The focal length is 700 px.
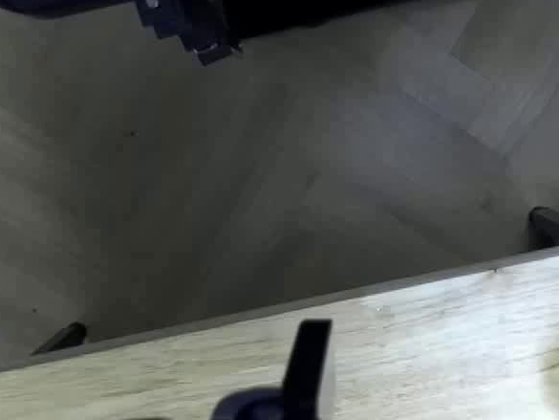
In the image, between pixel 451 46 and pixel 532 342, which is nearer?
pixel 532 342

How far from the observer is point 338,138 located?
1.224 m

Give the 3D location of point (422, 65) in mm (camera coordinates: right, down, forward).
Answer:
(247, -248, 1202)

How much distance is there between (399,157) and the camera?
1.222 metres

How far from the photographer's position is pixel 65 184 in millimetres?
1258

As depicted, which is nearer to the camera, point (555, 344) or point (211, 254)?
point (555, 344)

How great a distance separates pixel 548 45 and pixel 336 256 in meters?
0.524

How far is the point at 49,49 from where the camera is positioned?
4.041 feet

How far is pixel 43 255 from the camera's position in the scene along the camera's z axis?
4.184 ft

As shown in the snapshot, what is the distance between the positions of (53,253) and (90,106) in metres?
0.257

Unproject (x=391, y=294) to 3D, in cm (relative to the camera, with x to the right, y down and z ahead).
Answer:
(8.2, 6.2, 50.8)

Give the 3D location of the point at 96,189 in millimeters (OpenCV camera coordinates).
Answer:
(-303, -31, 1257)

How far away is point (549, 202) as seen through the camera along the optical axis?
1.215 metres

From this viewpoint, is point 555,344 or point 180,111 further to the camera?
point 180,111

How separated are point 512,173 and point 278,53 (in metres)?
0.456

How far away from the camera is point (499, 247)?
1.230 m

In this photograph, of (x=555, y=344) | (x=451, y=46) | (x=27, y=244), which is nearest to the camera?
(x=555, y=344)

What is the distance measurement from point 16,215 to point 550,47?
95.5cm

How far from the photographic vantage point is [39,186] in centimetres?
126.0

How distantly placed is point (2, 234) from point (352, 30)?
68.3cm

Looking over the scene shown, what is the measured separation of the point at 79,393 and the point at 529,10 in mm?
988

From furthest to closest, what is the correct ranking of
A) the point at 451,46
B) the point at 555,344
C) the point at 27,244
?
the point at 27,244 > the point at 451,46 > the point at 555,344

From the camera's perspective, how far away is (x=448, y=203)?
4.023 feet
